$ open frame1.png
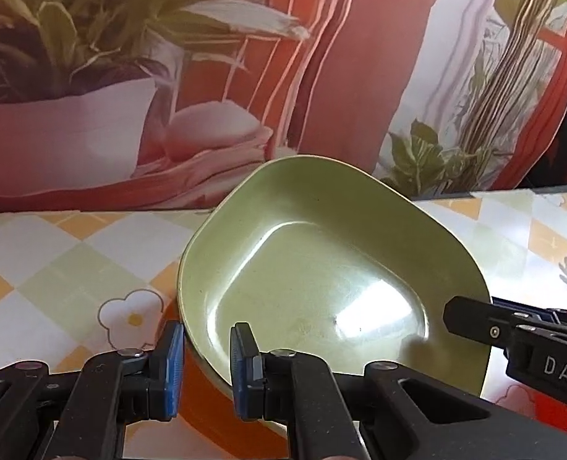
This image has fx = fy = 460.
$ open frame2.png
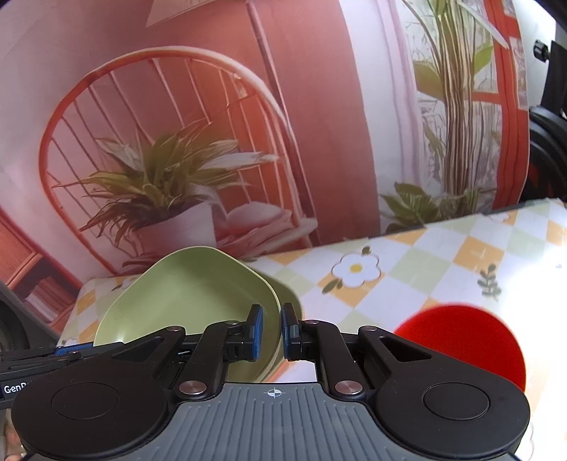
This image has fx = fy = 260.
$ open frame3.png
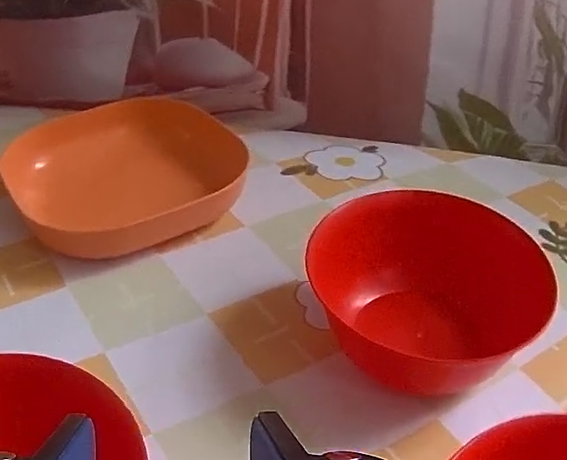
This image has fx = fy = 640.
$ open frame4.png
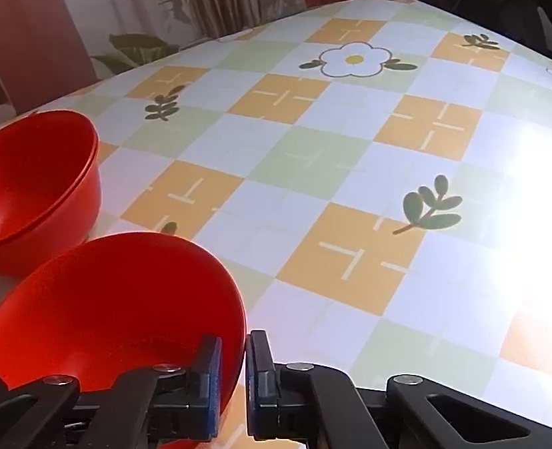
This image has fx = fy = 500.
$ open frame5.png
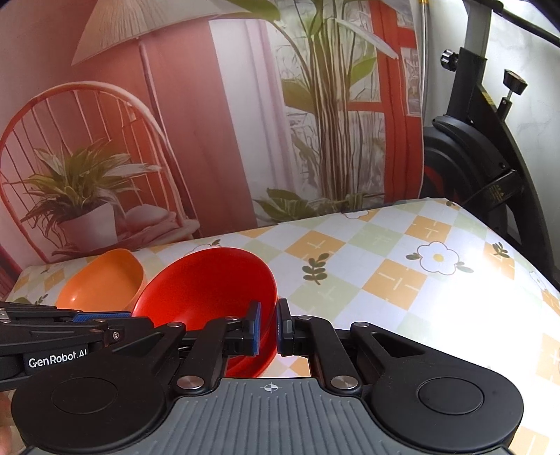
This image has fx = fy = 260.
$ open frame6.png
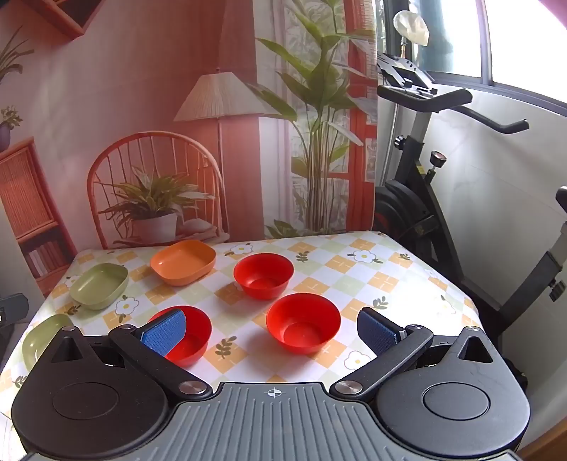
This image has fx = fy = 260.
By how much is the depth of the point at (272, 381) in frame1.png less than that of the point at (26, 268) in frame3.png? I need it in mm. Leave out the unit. 249
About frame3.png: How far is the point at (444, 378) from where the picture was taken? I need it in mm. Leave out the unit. 260
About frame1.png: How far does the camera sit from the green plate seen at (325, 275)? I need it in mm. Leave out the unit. 223
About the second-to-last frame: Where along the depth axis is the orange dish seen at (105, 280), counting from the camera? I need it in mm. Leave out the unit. 344
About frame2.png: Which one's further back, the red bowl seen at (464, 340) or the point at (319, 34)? point at (319, 34)
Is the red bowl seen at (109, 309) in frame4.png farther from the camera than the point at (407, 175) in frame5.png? No.
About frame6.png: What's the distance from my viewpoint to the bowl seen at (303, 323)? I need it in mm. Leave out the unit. 455
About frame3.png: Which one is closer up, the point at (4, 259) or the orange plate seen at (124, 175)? point at (4, 259)
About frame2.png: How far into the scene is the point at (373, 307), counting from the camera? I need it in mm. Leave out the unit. 253
